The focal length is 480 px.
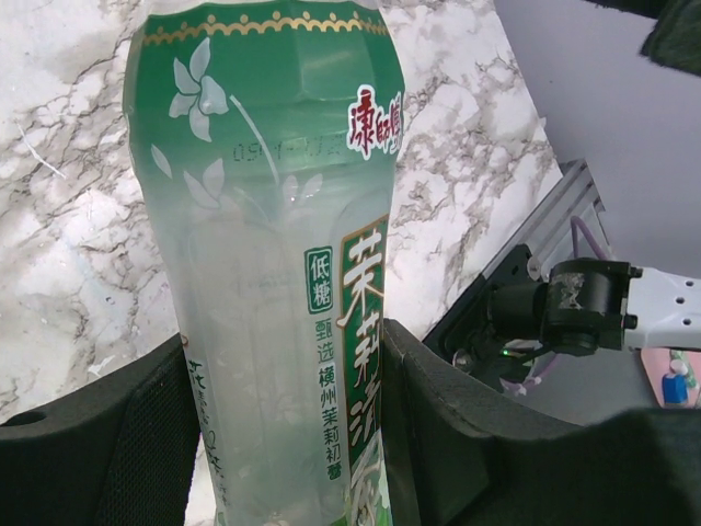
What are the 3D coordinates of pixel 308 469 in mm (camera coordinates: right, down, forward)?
(-10, 48, 110)

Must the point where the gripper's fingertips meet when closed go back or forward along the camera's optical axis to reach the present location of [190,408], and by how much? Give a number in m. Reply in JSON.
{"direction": "back", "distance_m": 0.032}

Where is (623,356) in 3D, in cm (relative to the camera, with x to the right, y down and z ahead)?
(42.0, 14.5, 75.8)

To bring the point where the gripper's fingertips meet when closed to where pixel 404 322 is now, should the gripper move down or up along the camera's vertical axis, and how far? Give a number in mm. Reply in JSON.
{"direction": "down", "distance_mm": 39}

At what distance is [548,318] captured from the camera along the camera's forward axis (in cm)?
47.8

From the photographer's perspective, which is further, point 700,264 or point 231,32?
point 700,264

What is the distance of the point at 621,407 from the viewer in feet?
2.42

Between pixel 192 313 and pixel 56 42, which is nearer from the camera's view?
pixel 192 313

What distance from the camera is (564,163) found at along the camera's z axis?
721 millimetres

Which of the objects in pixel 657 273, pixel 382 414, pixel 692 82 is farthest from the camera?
pixel 692 82

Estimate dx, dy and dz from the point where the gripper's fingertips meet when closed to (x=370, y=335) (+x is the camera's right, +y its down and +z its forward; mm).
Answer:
(23, -4, -38)

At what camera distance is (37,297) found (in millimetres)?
277

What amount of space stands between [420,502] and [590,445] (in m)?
0.06

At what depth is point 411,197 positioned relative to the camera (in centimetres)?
49.5

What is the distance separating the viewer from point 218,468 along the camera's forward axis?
0.11 m

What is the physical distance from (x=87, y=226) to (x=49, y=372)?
0.10 m

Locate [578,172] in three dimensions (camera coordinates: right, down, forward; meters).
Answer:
(0.333, -0.132, 0.720)

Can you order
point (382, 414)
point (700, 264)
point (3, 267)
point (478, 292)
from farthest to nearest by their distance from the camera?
point (700, 264), point (478, 292), point (3, 267), point (382, 414)

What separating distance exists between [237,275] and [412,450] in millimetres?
49

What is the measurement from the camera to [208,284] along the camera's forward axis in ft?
0.30

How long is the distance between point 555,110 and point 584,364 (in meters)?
0.36

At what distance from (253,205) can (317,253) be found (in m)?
0.02

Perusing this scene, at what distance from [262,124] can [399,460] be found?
79 mm

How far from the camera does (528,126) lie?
65.0cm

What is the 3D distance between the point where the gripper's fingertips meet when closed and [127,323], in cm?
21.0

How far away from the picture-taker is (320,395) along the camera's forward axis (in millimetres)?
104

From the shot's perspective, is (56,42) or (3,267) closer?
(3,267)
